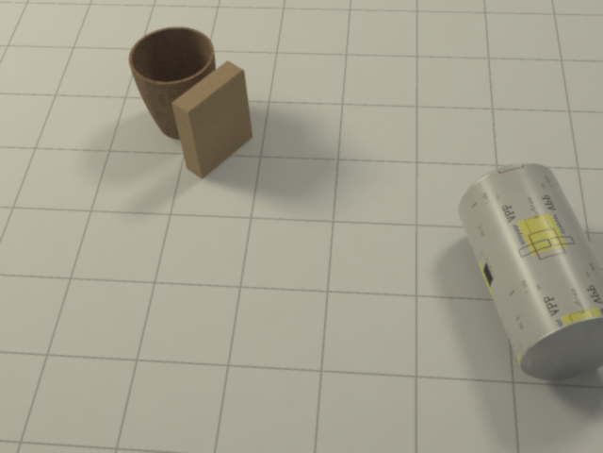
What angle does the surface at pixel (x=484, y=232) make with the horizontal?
Approx. 63°
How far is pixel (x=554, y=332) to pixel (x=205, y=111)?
Approx. 27.0 centimetres
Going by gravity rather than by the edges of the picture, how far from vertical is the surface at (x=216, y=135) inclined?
Approx. 0°
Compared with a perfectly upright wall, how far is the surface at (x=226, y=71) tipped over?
Approx. 90°
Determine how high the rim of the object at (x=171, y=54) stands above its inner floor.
Approx. 6.0 centimetres
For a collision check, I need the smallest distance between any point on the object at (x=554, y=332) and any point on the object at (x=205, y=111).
Approx. 17.1 centimetres
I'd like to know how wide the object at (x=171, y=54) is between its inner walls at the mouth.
Approx. 5.7 centimetres
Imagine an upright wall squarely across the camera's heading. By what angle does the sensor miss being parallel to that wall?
Approx. 53°
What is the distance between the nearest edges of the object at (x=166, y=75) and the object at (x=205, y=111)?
Approx. 0.7 centimetres
